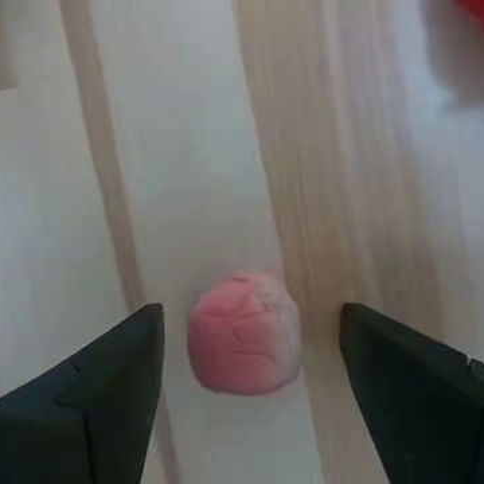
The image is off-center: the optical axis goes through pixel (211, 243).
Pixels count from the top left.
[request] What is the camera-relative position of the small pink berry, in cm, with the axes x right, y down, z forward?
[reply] (0.7, 2.0, 9.7)
